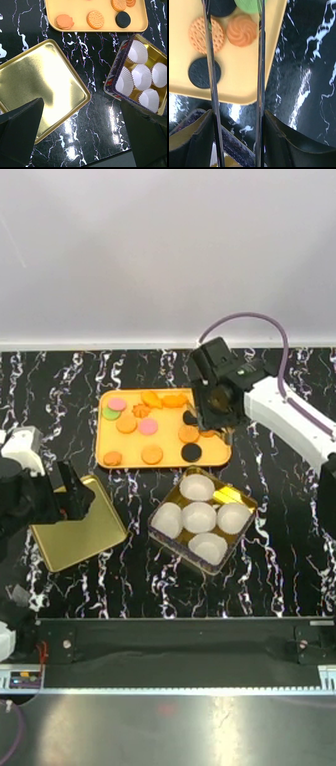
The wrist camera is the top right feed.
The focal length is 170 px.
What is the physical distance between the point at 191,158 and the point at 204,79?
17.0 cm

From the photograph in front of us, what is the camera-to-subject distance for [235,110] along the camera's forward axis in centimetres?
26.7

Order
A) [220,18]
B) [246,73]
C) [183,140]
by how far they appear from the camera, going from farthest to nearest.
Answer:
1. [246,73]
2. [220,18]
3. [183,140]

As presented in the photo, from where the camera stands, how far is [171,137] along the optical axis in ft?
0.272

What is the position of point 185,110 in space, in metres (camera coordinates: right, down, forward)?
(-0.107, 0.043, 0.260)

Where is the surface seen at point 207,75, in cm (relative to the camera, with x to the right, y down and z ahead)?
(-6.3, -1.2, 23.2)

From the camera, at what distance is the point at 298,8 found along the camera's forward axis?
236 millimetres

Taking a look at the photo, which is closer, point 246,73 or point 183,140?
point 183,140

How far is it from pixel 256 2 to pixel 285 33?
5.9 cm

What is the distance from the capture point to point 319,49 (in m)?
0.253

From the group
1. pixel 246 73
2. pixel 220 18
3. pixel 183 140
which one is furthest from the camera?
pixel 246 73

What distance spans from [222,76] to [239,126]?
0.089 meters

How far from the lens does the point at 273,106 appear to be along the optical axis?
0.270 meters

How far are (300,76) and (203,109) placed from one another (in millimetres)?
157

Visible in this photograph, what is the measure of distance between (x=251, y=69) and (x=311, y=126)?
141 mm

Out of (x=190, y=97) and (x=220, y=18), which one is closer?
(x=220, y=18)

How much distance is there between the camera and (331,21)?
24.4 cm

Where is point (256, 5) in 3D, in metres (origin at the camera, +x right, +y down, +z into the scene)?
(0.004, -0.098, 0.218)

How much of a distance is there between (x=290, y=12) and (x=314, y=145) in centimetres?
20.5

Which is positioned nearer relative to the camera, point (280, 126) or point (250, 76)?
point (280, 126)

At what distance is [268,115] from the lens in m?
0.126

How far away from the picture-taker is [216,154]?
0.814 feet

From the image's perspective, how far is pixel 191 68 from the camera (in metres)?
0.229
